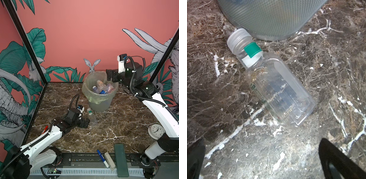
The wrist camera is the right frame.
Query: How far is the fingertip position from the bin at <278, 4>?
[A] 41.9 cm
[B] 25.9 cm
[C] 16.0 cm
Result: C
